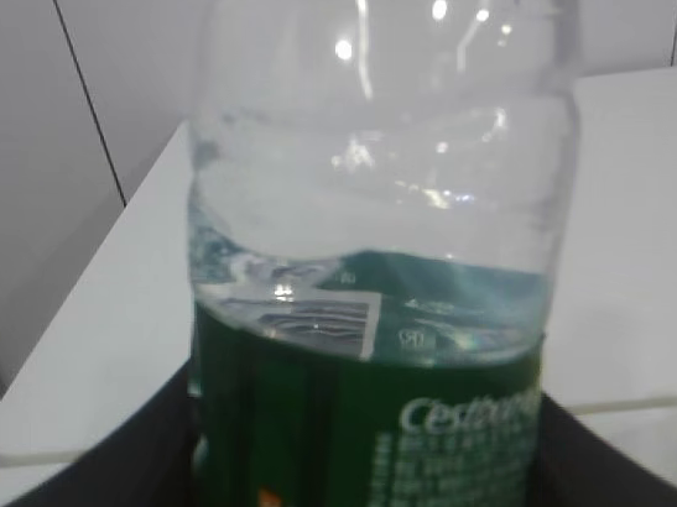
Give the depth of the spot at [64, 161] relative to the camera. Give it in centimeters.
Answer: About 88.1 cm.
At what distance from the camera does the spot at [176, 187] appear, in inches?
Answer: About 25.2 in.
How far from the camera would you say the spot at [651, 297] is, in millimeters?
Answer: About 402 mm.
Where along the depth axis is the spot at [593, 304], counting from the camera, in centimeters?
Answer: About 40.2 cm.
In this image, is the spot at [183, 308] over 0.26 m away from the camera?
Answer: Yes.
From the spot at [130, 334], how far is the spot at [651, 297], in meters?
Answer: About 0.352 m.
